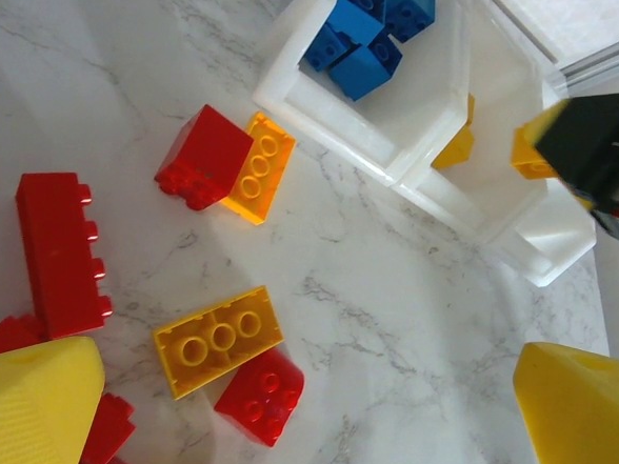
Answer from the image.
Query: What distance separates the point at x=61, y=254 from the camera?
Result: The camera is 15.5 cm from the point at x=61, y=254.
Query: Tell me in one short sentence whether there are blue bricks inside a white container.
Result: Yes, there are blue bricks inside a white container.
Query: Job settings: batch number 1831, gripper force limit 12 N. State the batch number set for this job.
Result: Batch number 1831
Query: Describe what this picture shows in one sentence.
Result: A gripper's yellow fingers are held over a marble-patterned surface with scattered toy bricks and white containers holding more bricks.
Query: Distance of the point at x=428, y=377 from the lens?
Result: Maybe 32.6 cm.
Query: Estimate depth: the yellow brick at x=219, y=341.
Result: Depth: 20.2 cm.
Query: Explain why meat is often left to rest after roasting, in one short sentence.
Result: Resting helps the meat keep more of its juices when it is cut.
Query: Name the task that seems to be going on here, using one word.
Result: Sorting
